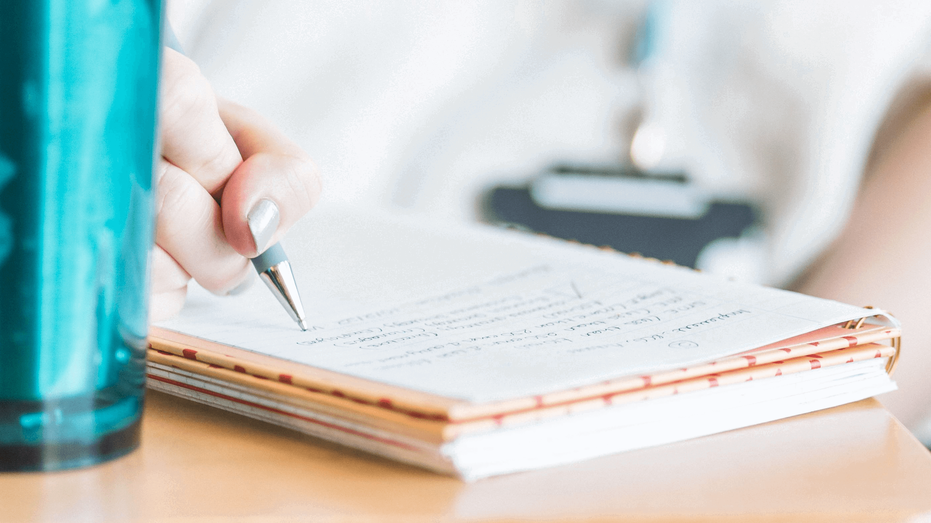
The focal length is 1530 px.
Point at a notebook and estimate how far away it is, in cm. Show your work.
Position in the image: (513, 348)
Endpoints: (152, 338), (894, 353)
Size in pixels = sqrt((894 - 152)^2 + (353 - 338)^2) = 742 px
Physical size ≈ 21.0 cm
Depth = focal length * physical size / size in pixels = 1530 * 21.0 / 742 = 43.3 cm
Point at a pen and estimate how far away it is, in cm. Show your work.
Position in the image: (280, 280)
Endpoints: (266, 250), (304, 328)
Size in pixels = sqrt((304 - 266)^2 + (328 - 250)^2) = 87 px
Physical size ≈ 2.6 cm
Depth = focal length * physical size / size in pixels = 1530 * 2.6 / 87 = 45.7 cm
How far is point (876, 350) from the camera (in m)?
0.441
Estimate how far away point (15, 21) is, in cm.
34.2
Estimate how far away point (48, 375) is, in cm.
35.7
